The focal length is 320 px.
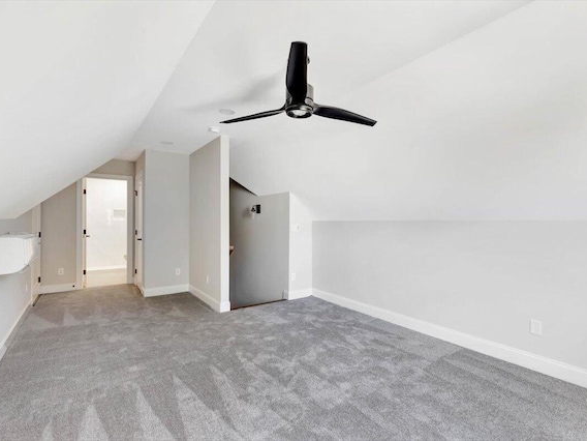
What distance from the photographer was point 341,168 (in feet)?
11.7

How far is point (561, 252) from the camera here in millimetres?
2460

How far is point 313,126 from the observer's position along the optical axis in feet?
10.8

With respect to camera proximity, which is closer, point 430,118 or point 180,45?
point 180,45

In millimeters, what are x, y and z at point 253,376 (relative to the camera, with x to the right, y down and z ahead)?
(-309, 1221, 2500)

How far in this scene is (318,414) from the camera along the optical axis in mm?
2019

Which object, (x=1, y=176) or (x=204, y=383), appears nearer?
(x=1, y=176)

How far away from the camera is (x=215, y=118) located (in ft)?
11.7

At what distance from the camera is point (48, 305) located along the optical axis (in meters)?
4.62

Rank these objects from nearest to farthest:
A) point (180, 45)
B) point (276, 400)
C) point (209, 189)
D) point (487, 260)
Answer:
point (180, 45)
point (276, 400)
point (487, 260)
point (209, 189)

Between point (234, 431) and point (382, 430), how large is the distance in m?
0.88

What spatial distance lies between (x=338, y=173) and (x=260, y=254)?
2.43 meters

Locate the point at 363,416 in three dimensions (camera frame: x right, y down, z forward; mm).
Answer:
(443, 1239, 1992)

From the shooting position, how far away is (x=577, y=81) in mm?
1716

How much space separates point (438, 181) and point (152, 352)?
309cm

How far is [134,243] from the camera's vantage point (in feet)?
19.7

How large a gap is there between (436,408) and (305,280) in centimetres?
301

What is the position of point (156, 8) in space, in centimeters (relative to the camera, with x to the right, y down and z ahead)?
(-56, -87, 133)

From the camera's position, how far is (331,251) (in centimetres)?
466

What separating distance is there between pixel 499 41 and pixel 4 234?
4.27 metres

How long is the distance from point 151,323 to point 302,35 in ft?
11.3

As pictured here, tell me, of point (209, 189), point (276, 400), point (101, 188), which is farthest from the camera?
point (101, 188)

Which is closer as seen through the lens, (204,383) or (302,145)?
(204,383)
